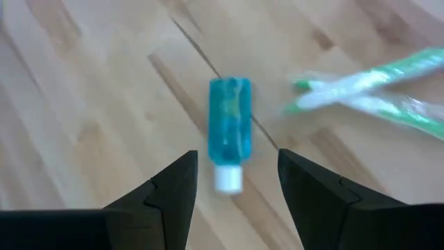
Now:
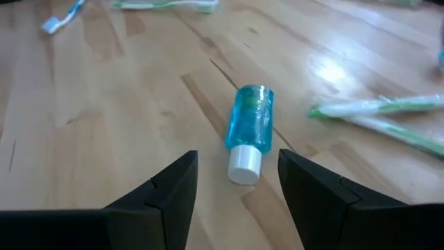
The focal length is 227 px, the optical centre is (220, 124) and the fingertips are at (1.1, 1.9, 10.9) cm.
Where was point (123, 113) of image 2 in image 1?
[114, 122]
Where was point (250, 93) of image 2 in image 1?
[223, 94]
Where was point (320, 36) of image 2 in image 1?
out of view
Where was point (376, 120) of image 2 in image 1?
[368, 99]
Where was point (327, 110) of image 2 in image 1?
[306, 104]
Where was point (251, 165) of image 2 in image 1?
[233, 184]
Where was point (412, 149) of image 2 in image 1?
[405, 130]
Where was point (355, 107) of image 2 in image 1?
[340, 91]
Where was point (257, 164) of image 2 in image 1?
[239, 181]
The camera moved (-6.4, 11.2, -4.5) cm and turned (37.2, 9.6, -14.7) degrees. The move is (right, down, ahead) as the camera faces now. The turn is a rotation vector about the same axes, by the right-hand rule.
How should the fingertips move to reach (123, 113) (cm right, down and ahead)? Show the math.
In image 1: (114, 122)
Lens distortion: small
Corrected for the turn = (114, 122) rotated by (-37.2, -9.6, 14.7) degrees = (16, 254)
Shift in y = 254 − 113 = 141 px
Pixels from centre = 254 − 124 = 130 px
Depth = (focal length × move down − pixels from centre × move ahead) / shift = (227 × 11.2 − 130 × (-4.5)) / 141 = (2542.4 − (-585)) / 141 = 3127.4 / 141 = 22.2 cm
Right of the camera ≈ -9.6 cm
Down from the camera ≈ -1.0 cm
From the fingertips = (right, down, depth) − fingertips = (-9.6, -1.0, 22.2) − (1.1, 1.9, 10.9) = (-10.7, -2.9, 11.3) cm
Between the fingers? no
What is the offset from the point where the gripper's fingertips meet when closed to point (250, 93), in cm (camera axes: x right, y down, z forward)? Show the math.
In image 1: (223, 94)
Lens distortion: small
Corrected for the turn = (223, 94) rotated by (-37.2, -9.6, 14.7) degrees = (169, 249)
Shift in y = 249 − 93 = 156 px
Pixels from centre = 249 − 124 = 125 px
Depth = (focal length × move down − pixels from centre × move ahead) / shift = (227 × 11.2 − 125 × (-4.5)) / 156 = (2542.4 − (-562.5)) / 156 = 3104.9 / 156 = 19.9 cm
Right of the camera = (x − centre x) × depth / focal length = (250 − 220) × 19.9 / 227 = 2.6 cm
Down from the camera = (y − centre y) × depth / focal length = (93 − 124) × 19.9 / 227 = -2.7 cm
From the fingertips = (right, down, depth) − fingertips = (2.6, -2.7, 19.9) − (1.1, 1.9, 10.9) = (1.5, -4.6, 9.0) cm
Between the fingers? no
